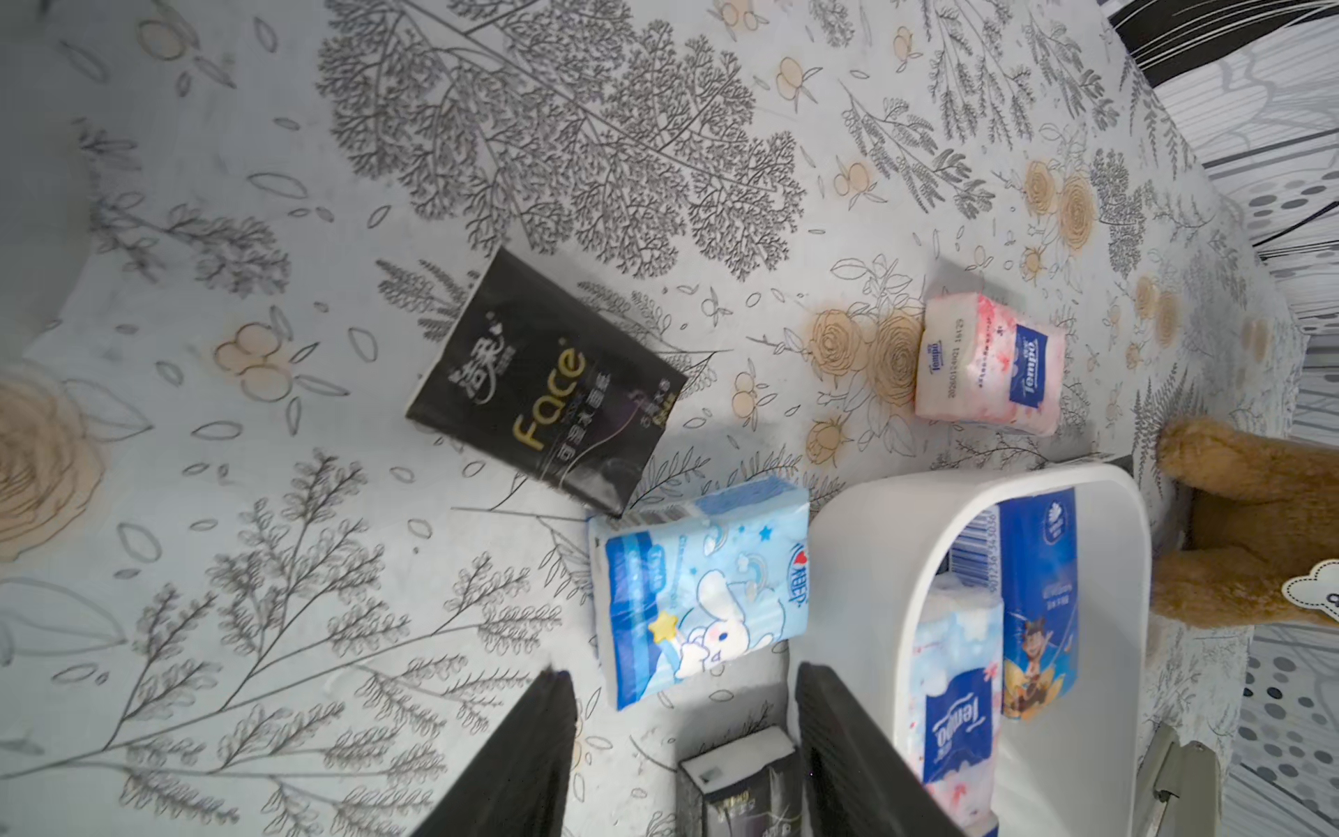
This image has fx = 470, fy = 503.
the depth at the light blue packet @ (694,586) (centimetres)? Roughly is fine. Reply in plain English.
The light blue packet @ (694,586) is at a depth of 14 centimetres.
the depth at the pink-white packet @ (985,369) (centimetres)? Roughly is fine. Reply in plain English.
The pink-white packet @ (985,369) is at a depth of 20 centimetres.
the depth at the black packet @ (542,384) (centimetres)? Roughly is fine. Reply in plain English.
The black packet @ (542,384) is at a depth of 12 centimetres.
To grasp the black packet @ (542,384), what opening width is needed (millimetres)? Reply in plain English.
Edge to edge, the black packet @ (542,384) spans 61 millimetres.
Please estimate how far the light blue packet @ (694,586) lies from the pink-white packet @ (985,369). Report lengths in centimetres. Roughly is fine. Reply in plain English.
In the real scene, the light blue packet @ (694,586) and the pink-white packet @ (985,369) are separated by 16 centimetres, point to point.
